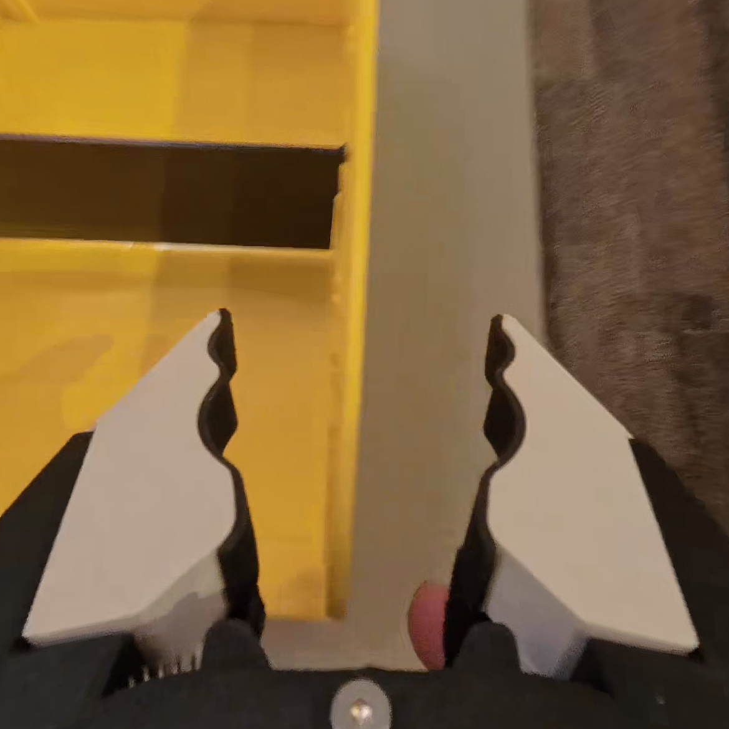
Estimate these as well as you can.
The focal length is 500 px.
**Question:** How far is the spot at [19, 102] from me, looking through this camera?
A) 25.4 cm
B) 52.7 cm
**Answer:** A)

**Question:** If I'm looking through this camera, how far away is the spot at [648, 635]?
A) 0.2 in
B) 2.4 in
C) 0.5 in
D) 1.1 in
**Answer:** B)

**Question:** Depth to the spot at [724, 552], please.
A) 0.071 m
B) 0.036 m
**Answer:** A)

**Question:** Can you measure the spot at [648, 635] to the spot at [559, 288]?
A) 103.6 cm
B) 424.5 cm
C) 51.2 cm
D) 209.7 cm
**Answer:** A)

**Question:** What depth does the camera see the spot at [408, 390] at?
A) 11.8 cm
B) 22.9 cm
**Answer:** B)

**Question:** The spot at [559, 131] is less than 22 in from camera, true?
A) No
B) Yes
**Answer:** A)

